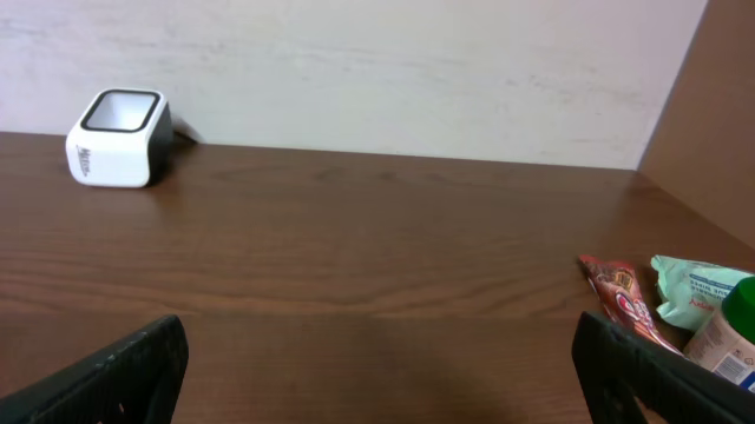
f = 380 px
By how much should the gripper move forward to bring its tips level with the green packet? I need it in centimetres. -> 22.0
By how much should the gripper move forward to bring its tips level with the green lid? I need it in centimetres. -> 14.7
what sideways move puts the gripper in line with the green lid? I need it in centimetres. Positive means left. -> -25.8
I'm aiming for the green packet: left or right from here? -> right
